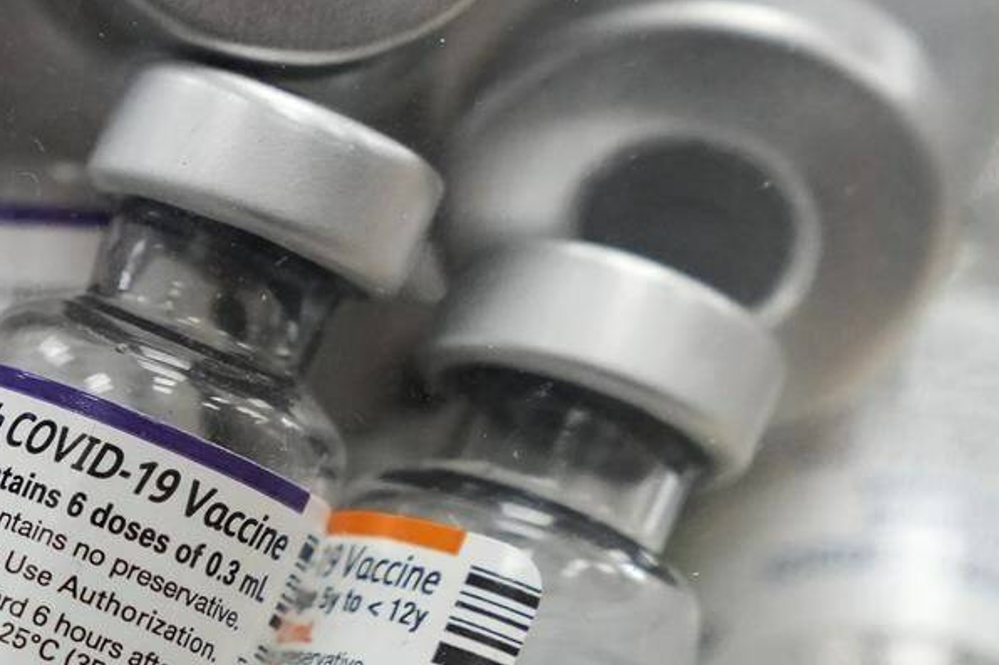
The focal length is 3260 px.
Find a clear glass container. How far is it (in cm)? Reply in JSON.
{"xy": [183, 376], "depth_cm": 13.0}
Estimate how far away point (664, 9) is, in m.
0.141
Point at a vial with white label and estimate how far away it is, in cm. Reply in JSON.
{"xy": [126, 489], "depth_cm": 12.5}
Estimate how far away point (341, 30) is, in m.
0.129
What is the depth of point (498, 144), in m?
0.139
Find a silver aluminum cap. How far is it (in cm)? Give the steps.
Location: (726, 153)
Edge pixels: (486, 71), (954, 225)
Size in the image = sqrt((954 - 486)^2 + (225 - 71)^2) = 493 px
Physical size: about 2.1 cm
Distance from the camera = focal length * physical size / size in the image = 3260 * 2.1 / 493 = 13.9 cm
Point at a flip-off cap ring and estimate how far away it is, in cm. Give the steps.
Location: (270, 171)
Edge pixels: (114, 116), (428, 228)
Size in the image = sqrt((428 - 114)^2 + (228 - 116)^2) = 333 px
Physical size: about 1.3 cm
Distance from the camera = focal length * physical size / size in the image = 3260 * 1.3 / 333 = 12.7 cm
